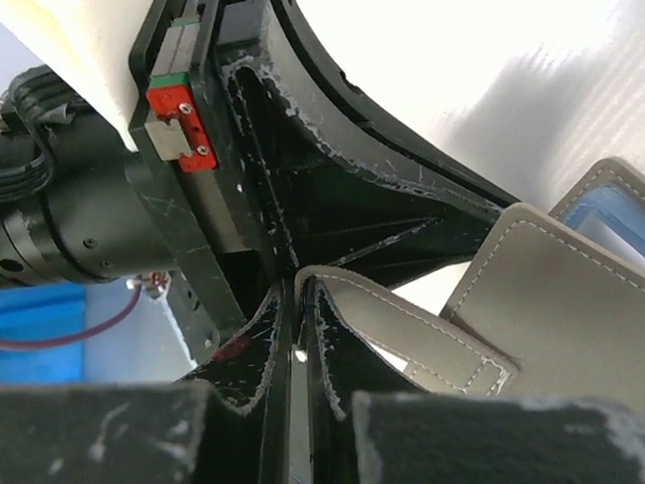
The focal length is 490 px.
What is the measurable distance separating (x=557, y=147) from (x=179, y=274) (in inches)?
12.00

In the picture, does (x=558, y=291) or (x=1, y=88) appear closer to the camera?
(x=558, y=291)

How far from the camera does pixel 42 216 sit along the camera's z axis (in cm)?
12.5

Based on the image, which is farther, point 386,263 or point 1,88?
point 1,88

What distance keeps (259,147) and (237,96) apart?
14mm

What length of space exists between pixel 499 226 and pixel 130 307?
1.311 feet

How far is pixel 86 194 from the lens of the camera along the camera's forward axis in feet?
0.404

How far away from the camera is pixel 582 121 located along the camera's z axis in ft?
0.503

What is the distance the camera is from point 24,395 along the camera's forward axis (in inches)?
1.31

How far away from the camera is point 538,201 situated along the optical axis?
16.7 cm

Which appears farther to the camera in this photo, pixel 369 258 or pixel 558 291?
pixel 369 258

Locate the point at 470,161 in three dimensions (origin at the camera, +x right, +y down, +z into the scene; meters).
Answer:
(0.057, -0.031, 0.186)

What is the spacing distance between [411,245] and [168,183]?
0.086 metres

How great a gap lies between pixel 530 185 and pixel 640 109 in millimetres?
40

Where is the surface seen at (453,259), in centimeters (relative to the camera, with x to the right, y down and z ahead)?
(4.4, 0.6, 16.6)

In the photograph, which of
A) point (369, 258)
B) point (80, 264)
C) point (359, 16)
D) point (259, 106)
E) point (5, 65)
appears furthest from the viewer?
point (5, 65)

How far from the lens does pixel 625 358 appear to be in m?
0.131

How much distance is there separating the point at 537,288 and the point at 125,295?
465mm

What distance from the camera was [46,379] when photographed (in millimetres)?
630

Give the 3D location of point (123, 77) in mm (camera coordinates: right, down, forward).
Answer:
(-38, -31, 90)

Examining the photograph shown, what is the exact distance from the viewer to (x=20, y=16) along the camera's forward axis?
0.075 m

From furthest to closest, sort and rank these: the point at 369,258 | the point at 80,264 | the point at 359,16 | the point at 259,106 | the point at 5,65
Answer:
the point at 5,65 > the point at 359,16 > the point at 369,258 > the point at 80,264 > the point at 259,106

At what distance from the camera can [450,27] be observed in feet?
0.607
